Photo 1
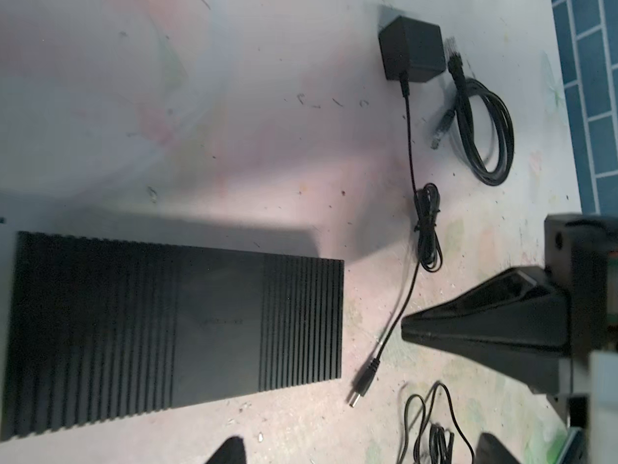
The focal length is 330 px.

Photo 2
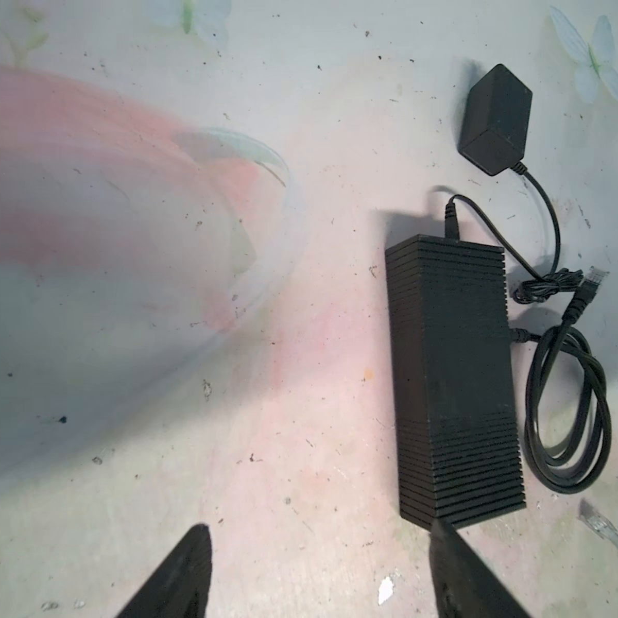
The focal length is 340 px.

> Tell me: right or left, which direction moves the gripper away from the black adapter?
left
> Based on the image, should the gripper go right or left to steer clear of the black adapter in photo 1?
left
